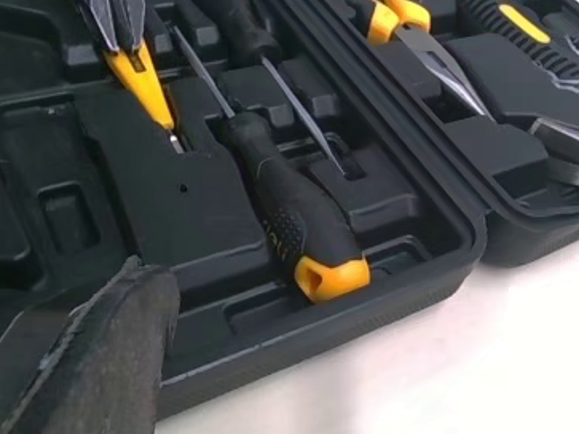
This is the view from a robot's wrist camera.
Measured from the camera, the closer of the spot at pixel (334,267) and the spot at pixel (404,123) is the spot at pixel (334,267).
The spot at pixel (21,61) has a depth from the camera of 26.1 centimetres.
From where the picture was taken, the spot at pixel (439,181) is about 21.9 centimetres away.
